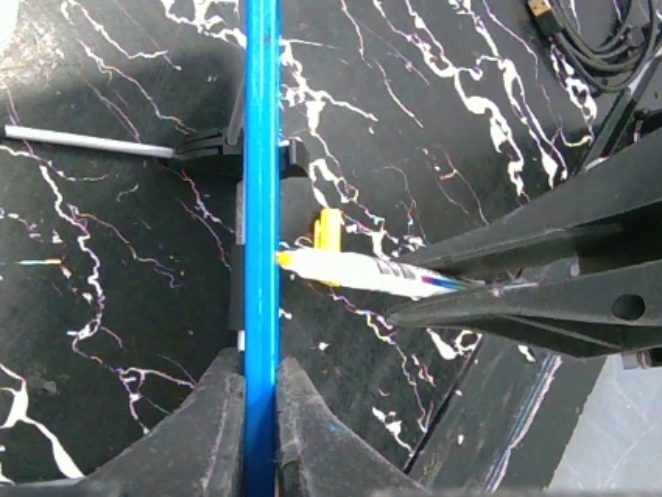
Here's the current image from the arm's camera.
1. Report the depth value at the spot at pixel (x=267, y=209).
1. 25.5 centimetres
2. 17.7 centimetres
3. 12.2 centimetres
3
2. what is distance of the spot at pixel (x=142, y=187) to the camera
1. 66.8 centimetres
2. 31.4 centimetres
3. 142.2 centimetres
2
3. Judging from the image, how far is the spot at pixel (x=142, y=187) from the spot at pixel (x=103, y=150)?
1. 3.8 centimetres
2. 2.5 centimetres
2
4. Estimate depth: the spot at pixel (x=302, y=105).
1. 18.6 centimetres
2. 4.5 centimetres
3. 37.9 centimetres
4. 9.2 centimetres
3
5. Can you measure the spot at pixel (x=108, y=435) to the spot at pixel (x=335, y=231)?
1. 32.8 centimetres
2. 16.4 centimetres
2
